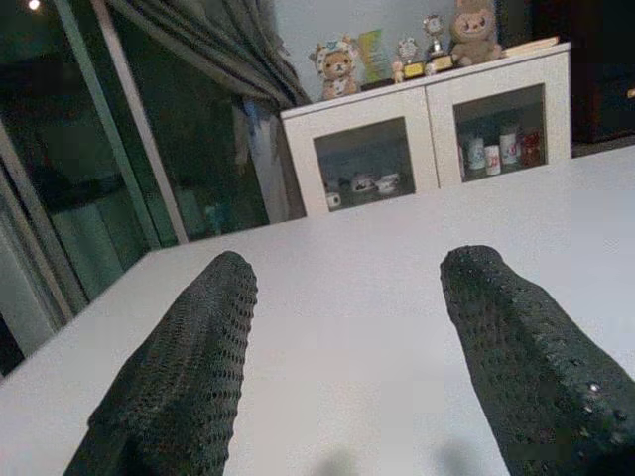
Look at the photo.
Quick sanity check: pixel (115, 73) more than 1.6 m out from the camera? Answer in JSON. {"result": false}
How far into the scene is pixel (505, 82), counting from the camera, in m? Answer in JSON. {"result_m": 0.937}
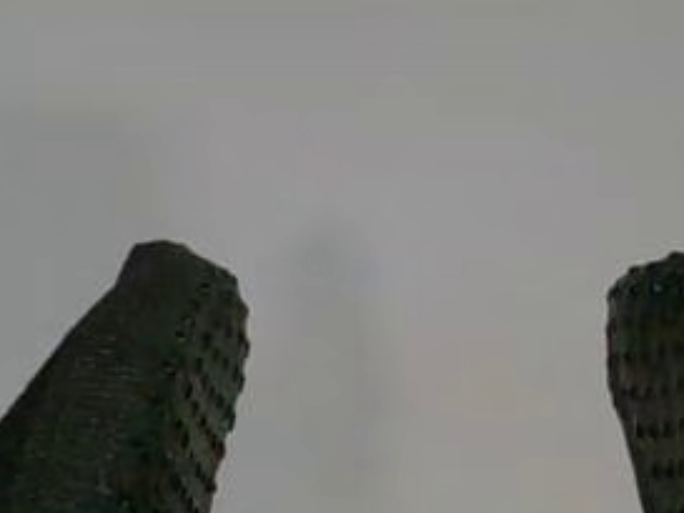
Quick sanity check: pixel (344, 401) more than 0.32 m out from the camera? Answer in JSON. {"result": false}
How far into the scene is pixel (362, 499), counting from the camera, in m? Answer in JSON. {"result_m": 0.163}
